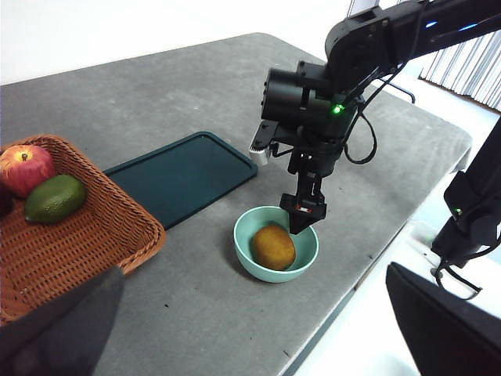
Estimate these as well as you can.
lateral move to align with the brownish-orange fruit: 23 mm right.
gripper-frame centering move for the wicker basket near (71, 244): 249 mm left; 167 mm down.
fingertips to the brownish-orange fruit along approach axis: 328 mm.
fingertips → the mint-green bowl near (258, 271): 349 mm.
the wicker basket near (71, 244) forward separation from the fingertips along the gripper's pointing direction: 318 mm.
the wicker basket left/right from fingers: 249 mm left.
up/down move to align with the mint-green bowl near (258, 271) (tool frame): 192 mm down.
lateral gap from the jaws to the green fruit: 267 mm left.
